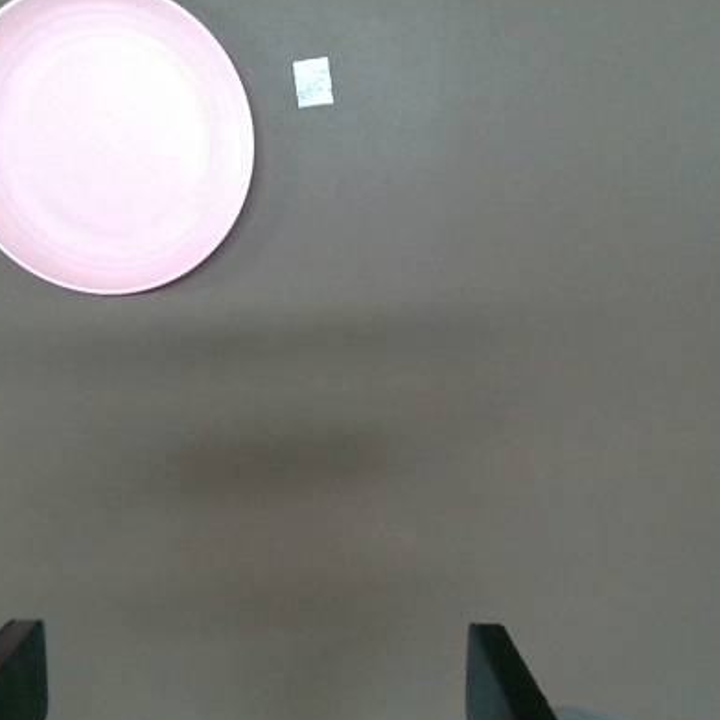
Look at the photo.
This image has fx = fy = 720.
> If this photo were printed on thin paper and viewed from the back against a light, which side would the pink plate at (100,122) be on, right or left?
right
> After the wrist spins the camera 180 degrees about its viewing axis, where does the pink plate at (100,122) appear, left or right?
right
